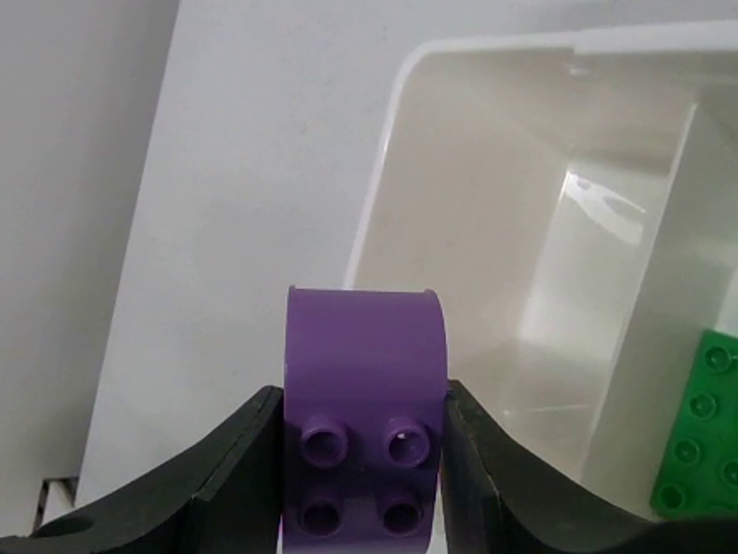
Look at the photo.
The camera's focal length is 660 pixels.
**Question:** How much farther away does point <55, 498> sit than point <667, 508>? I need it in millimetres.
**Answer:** About 475 millimetres.

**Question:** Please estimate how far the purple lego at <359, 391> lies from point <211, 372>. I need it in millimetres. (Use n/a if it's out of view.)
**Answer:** About 372 millimetres.

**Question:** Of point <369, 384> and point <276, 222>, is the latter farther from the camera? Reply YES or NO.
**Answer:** YES.

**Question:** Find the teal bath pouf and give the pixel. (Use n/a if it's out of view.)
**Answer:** n/a

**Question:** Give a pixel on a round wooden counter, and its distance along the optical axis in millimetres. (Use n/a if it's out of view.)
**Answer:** n/a

